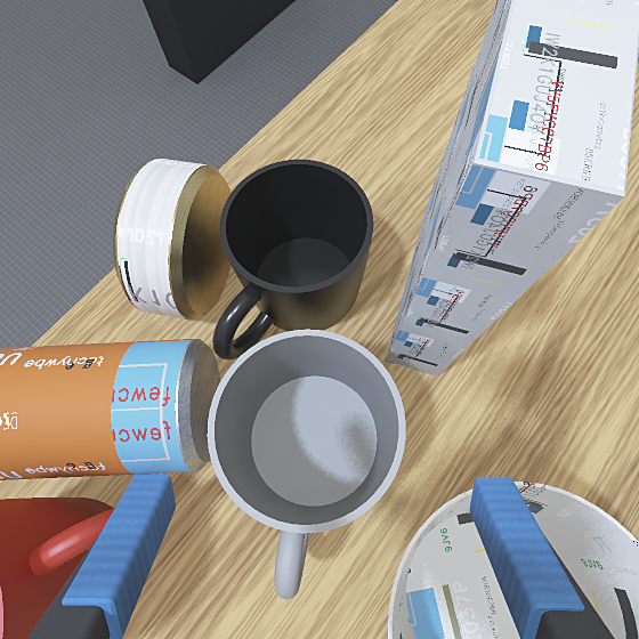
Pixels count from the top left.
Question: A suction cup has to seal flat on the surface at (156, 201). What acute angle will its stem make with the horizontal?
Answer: 86 deg

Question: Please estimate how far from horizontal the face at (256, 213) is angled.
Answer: 88 deg

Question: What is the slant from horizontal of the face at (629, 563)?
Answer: 76 deg

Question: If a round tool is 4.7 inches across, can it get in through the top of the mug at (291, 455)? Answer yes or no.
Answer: No

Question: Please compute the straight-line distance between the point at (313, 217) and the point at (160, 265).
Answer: 4.0 inches

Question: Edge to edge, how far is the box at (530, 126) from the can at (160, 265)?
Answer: 4.2 inches

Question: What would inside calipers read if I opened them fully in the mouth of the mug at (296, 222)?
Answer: 2.7 inches

